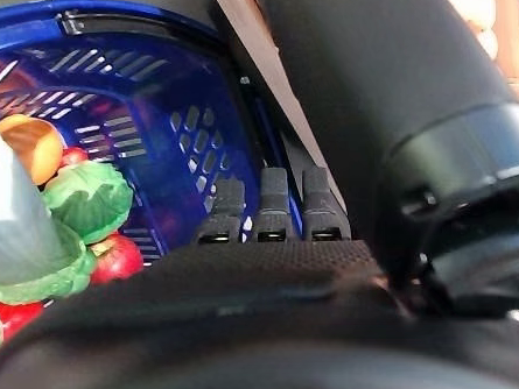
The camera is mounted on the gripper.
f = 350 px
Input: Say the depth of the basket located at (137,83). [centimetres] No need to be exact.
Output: The camera is 38 centimetres from the basket located at (137,83).
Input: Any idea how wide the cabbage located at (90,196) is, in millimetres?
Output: I'd put it at 93 millimetres.
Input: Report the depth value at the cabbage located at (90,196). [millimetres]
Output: I'd estimate 406 millimetres.
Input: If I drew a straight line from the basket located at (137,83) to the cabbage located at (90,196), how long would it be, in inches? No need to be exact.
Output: Just about 6 inches.
